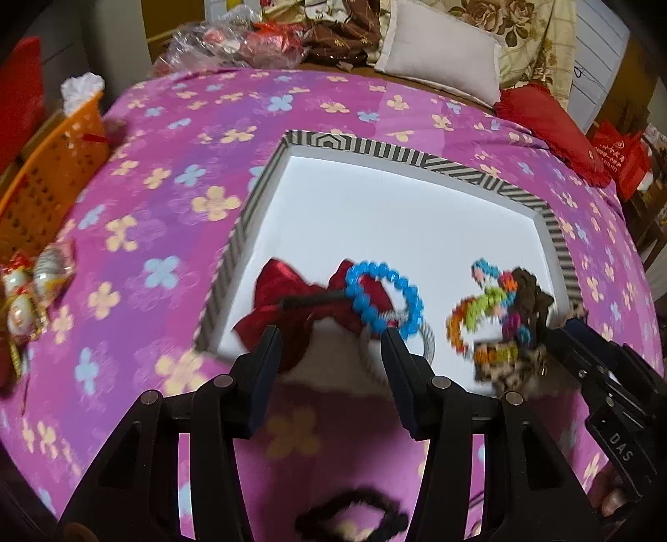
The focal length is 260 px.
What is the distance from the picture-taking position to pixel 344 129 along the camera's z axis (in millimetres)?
314

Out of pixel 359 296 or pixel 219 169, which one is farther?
pixel 219 169

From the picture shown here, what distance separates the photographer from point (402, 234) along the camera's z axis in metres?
0.228

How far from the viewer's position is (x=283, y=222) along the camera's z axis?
0.736 ft

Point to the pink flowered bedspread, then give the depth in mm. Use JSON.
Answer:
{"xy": [167, 188], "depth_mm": 243}

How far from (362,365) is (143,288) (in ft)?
0.644

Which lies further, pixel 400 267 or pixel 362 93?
pixel 362 93

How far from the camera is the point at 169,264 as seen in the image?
199mm

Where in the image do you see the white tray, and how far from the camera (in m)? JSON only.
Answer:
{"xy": [375, 217], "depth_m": 0.235}

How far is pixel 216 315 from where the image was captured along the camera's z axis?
0.160 m

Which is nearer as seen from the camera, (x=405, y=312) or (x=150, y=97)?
(x=405, y=312)

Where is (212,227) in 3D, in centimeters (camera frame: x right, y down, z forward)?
(-10.9, -4.3, 22.0)

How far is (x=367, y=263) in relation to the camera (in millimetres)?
190

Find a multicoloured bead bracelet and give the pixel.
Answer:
(480,309)

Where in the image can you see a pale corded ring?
[425,338]

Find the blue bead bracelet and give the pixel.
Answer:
(386, 298)

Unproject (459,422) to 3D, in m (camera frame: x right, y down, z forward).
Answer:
(0.035, 0.040, 0.055)

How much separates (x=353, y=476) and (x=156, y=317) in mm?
193

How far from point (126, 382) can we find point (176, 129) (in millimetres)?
362

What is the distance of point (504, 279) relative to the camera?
0.661 ft

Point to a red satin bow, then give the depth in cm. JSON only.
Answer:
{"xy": [279, 279], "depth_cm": 18.1}

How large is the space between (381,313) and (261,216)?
13.3 cm

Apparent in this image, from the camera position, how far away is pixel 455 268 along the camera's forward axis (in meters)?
0.216
